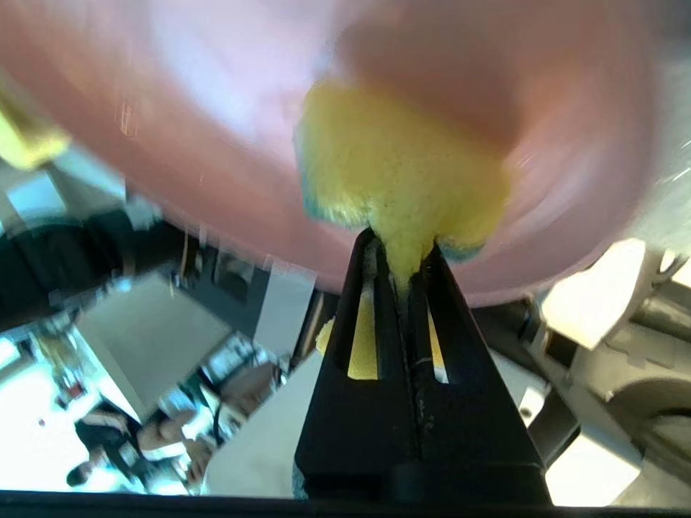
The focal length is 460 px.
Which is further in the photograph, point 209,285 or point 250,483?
point 209,285

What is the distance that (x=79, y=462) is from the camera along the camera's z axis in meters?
3.260

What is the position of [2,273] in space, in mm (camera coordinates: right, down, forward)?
(-278, 12, 376)

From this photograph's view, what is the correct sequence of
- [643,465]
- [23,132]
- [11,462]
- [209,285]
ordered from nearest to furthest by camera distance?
[643,465]
[209,285]
[23,132]
[11,462]

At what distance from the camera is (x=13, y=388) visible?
9.636 feet

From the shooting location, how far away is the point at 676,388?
3.308 ft

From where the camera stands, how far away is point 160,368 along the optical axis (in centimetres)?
162.8

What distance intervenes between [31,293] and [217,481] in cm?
25.6

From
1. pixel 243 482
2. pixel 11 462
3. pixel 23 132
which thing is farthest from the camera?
pixel 11 462

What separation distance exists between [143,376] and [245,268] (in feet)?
4.206

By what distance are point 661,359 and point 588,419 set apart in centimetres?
93.0

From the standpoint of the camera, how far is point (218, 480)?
246 millimetres

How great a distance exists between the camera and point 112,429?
124.50 inches

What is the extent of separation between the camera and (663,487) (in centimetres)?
35.3

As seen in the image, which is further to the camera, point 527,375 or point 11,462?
point 11,462

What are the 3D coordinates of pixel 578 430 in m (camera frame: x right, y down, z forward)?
(0.189, 0.140, 0.373)

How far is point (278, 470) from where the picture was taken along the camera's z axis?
0.259 meters

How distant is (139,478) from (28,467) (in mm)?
694

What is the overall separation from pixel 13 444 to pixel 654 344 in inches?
140.09

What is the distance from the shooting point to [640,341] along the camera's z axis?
1.149m

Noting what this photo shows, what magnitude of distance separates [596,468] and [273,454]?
0.899 ft

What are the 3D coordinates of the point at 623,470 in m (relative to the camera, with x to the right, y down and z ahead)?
(0.220, 0.167, 0.362)

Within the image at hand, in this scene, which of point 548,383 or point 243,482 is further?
point 548,383
